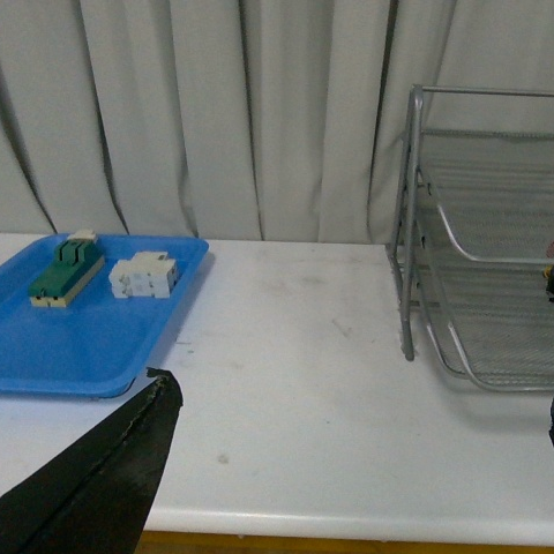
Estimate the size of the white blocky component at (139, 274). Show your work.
Actual size: about 8.4 cm
Opposite edges: (110, 274), (178, 274)
Apparent size = 178 - 110 = 68 px
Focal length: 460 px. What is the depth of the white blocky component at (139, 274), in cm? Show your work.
Distance from the camera = focal length * actual size / apparent size = 460 * 8.4 / 68 = 56.8 cm
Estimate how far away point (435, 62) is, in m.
0.581
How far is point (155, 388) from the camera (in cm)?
9.0
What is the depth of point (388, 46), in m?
0.586
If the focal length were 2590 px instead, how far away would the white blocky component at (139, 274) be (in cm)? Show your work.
Distance from the camera = focal length * actual size / apparent size = 2590 * 8.4 / 68 = 319.9 cm
